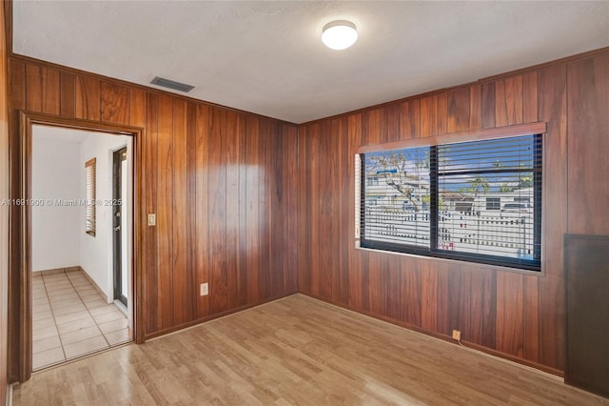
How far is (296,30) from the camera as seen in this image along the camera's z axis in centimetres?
193

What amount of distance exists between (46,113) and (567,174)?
4.16 m

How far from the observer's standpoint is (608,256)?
2.15 meters

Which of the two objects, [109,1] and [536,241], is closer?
[109,1]

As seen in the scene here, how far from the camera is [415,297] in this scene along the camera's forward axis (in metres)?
3.20

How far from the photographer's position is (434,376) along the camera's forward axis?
94.3 inches

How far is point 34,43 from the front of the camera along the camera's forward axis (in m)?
2.09

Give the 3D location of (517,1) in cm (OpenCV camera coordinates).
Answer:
(117, -111, 166)

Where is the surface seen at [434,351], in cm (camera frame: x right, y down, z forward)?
(120, 137, 279)

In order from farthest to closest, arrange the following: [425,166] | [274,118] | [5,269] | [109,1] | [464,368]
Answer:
[274,118] > [425,166] > [464,368] > [5,269] > [109,1]

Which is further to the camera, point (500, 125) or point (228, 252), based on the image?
point (228, 252)

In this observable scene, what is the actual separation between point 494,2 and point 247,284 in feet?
11.7

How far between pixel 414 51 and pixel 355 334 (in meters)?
2.66

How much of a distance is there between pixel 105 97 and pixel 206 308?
2378 millimetres

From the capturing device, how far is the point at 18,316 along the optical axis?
2.29 meters

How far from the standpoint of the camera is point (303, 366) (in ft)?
8.38

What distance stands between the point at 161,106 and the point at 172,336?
2.35 m

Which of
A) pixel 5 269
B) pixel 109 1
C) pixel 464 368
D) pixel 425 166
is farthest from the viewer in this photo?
pixel 425 166

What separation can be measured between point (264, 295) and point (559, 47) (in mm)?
3843

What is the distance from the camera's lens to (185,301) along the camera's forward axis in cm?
326

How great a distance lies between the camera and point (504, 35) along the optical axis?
6.55ft

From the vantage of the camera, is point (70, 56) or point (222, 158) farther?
point (222, 158)

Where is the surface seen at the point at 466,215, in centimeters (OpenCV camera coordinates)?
(156, 12, 288)
